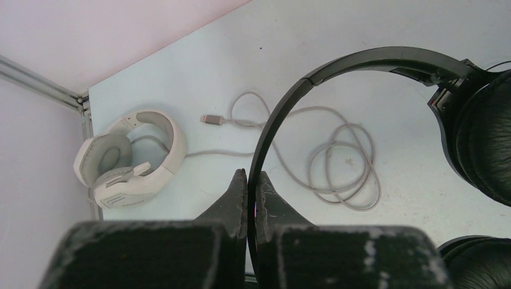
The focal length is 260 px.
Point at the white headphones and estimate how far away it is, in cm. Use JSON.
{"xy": [125, 185], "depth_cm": 44.3}
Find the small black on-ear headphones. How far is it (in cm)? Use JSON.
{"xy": [469, 103], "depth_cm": 11.8}
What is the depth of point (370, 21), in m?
0.504
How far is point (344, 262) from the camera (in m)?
0.032
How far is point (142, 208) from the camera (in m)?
0.520
